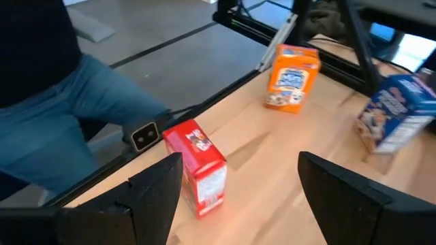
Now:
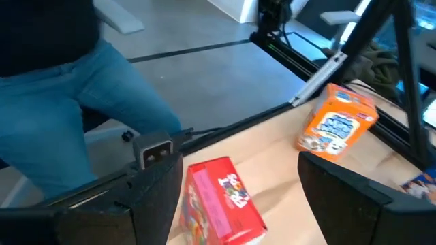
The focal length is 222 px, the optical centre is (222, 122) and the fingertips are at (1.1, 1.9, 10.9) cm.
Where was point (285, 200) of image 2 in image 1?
[260, 150]
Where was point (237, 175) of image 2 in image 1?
[201, 130]
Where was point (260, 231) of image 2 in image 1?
[221, 163]
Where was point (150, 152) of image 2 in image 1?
[138, 134]
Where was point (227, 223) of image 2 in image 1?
[195, 162]
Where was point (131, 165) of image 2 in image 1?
[127, 150]
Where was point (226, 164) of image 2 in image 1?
[191, 124]
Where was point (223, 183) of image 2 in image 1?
[189, 137]
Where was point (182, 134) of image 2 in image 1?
[163, 115]
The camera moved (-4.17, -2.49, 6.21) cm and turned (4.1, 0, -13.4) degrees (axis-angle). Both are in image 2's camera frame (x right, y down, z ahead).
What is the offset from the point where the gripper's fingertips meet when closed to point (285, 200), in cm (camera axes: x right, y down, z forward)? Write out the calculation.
Same point in image 1: (260, 150)
Lens distortion: small
With the camera's turn undone = (260, 150) rotated by (-4.1, 0, 13.4) degrees = (251, 174)
Parallax in x = 251 - 285 = -34 px
Pixels from centre = 251 - 222 = 29 px
Depth = (focal length * move right - pixels from centre * move ahead) / parallax = (222 * (-4.17) - 29 * 6.21) / (-34) = (-925.74 - 180.09) / (-34) = -1105.83 / (-34) = 32.5 cm
Right of the camera ≈ 9.4 cm
Down from the camera ≈ 11.5 cm
From the fingertips = (right, down, depth) - fingertips = (9.4, 11.5, 32.5) - (1.1, 1.9, 10.9) = (8.3, 9.6, 21.6) cm
Between the fingers? no
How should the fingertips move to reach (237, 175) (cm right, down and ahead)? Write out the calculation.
Same point in image 1: (201, 130)
Lens distortion: small
With the camera's turn undone = (201, 130) rotated by (-4.1, 0, 13.4) degrees = (198, 141)
Parallax in x = 198 - 237 = -39 px
Pixels from centre = 198 - 222 = -24 px
Depth = (focal length * move right - pixels from centre * move ahead) / parallax = (222 * (-4.17) - (-24) * 6.21) / (-39) = (-925.74 - (-149.04)) / (-39) = -776.7 / (-39) = 19.9 cm
Right of the camera = (x - centre x) * depth / focal length = (237 - 222) * 19.9 / 222 = 1.3 cm
Down from the camera = (y - centre y) * depth / focal length = (175 - 122) * 19.9 / 222 = 4.8 cm
From the fingertips = (right, down, depth) - fingertips = (1.3, 4.8, 19.9) - (1.1, 1.9, 10.9) = (0.2, 2.9, 9.0) cm
Between the fingers? no
